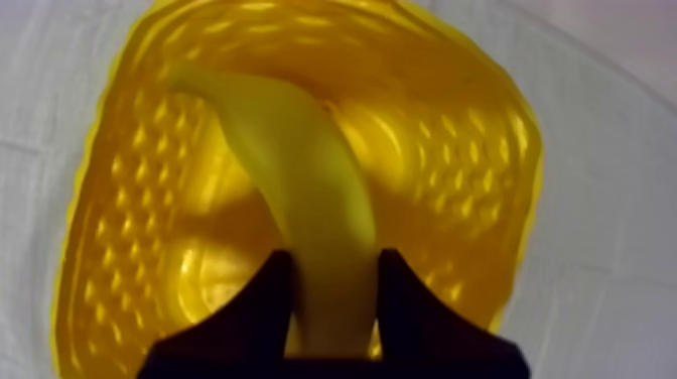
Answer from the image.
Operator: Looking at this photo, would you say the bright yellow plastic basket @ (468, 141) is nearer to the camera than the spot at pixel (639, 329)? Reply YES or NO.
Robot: YES
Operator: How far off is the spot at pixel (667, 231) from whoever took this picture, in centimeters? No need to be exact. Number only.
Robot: 33
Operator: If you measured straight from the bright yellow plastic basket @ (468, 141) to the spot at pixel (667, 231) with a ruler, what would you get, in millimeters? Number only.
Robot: 327
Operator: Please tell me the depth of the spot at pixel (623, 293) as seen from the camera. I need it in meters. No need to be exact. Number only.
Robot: 0.31
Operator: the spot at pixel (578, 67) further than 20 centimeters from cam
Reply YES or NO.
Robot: YES
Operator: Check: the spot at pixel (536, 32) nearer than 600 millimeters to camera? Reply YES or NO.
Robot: YES
